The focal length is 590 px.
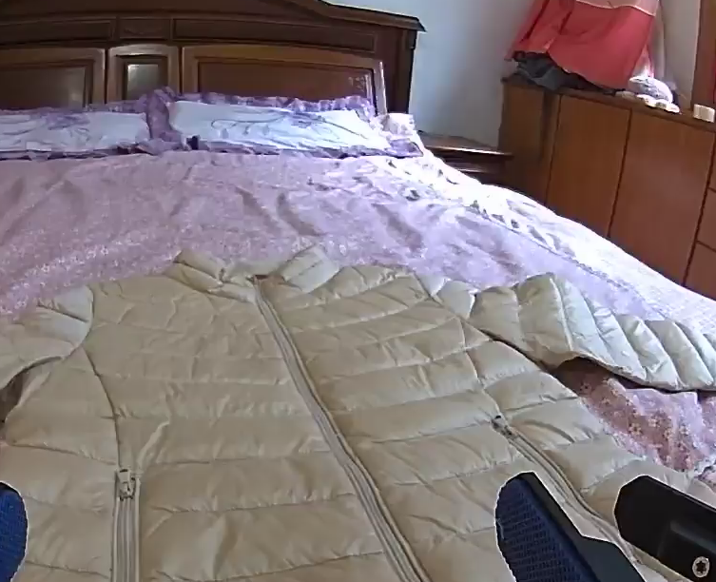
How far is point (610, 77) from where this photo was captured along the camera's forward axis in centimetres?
193.7

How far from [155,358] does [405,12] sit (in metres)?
2.117

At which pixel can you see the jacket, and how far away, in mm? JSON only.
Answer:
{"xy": [258, 480], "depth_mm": 300}

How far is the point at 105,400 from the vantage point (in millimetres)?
357

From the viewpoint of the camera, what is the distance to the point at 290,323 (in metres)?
0.519

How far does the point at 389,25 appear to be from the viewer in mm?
2105

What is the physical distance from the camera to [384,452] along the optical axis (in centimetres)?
34.0

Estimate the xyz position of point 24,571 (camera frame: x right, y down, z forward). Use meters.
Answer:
(-0.148, 0.128, 0.209)

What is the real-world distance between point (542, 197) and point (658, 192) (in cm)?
59.5

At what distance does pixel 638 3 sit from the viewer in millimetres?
1844

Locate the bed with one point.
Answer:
(172, 204)

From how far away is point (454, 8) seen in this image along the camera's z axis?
2210 mm

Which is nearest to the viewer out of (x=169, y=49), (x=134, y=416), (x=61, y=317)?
(x=134, y=416)

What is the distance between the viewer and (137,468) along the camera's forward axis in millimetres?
303

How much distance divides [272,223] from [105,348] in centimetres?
47.7

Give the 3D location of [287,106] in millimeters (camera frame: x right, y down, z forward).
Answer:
(-221, -622, 1868)

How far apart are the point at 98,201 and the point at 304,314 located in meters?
0.573

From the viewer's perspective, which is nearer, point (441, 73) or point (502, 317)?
point (502, 317)

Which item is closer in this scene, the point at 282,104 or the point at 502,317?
the point at 502,317
